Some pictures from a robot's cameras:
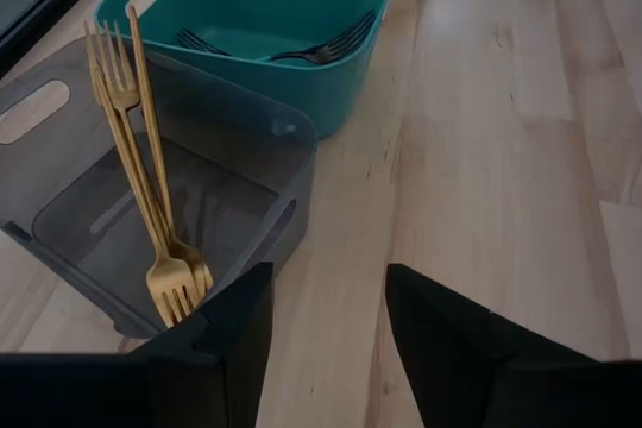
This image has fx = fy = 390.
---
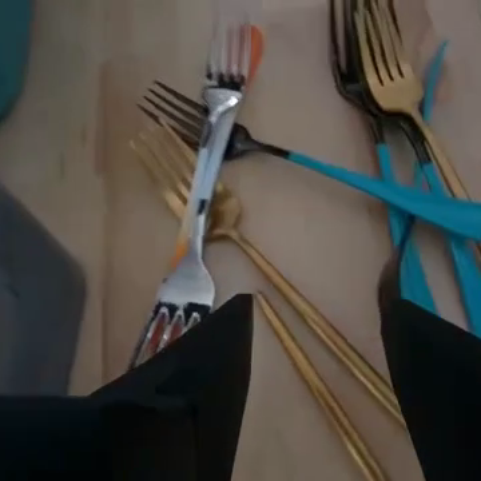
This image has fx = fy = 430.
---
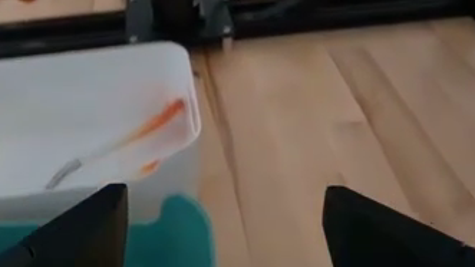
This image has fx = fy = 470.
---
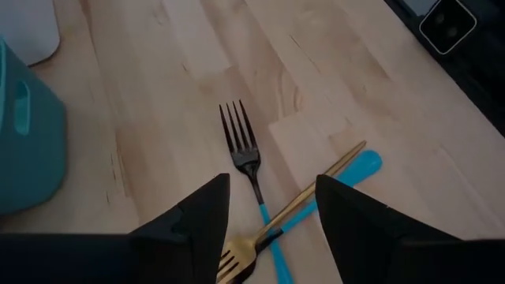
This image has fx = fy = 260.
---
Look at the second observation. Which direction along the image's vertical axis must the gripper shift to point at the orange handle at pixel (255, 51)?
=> Nudge it up.
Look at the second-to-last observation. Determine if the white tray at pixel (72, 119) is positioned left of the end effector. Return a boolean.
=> true
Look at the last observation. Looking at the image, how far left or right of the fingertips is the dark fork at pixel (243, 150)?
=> That's 2.0 cm to the left.
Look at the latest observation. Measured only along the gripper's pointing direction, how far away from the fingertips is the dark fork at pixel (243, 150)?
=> Around 11.8 cm forward.
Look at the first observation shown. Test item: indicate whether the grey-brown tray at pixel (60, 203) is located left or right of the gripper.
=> Left, judging by the image.
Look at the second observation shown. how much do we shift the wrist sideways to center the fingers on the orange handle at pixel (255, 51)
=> About 2.8 cm to the left.
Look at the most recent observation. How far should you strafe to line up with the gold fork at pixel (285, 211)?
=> Best guess: 1.5 cm to the right.
